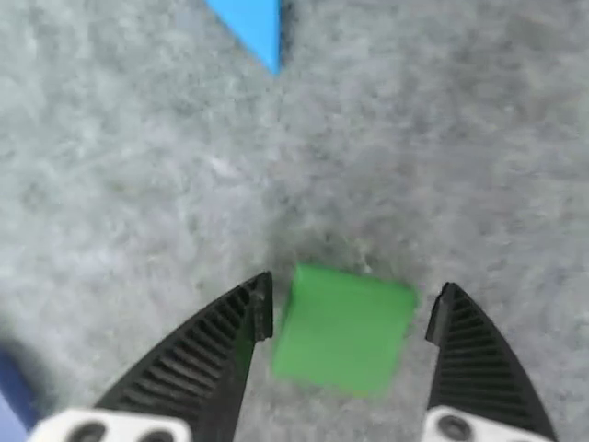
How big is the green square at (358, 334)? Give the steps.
Actual size ≈ 3.5 cm
Opposite edges: (284, 316), (401, 345)
Size in the image = sqrt((401 - 284)^2 + (345 - 316)^2) = 121 px
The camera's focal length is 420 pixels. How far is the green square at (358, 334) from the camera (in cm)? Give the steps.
Depth = focal length * actual size / size in the image = 420 * 3.5 / 121 = 12.1 cm
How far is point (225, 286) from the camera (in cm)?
12.4
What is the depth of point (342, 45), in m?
0.105
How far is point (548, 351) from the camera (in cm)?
13.3
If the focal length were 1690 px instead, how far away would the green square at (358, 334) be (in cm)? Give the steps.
Depth = focal length * actual size / size in the image = 1690 * 3.5 / 121 = 48.9 cm
